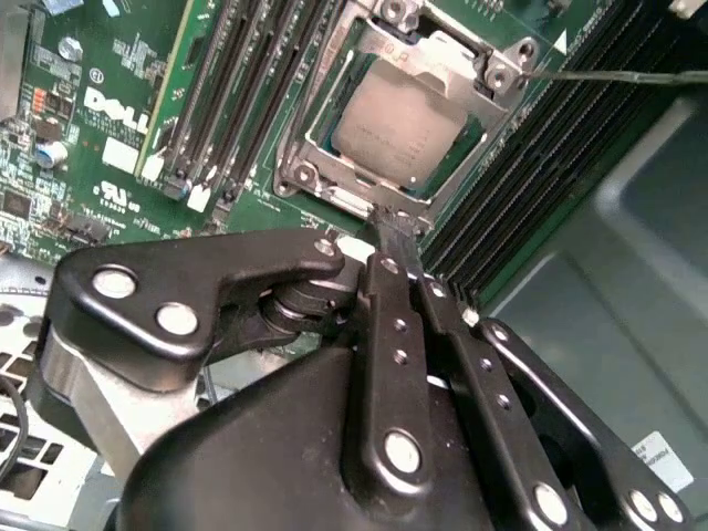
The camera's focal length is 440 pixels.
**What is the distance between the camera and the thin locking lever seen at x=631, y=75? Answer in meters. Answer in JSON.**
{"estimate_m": 0.118}

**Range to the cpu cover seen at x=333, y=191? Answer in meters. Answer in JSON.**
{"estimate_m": 0.187}

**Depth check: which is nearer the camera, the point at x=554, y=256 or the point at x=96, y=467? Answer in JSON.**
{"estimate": "point at x=96, y=467"}

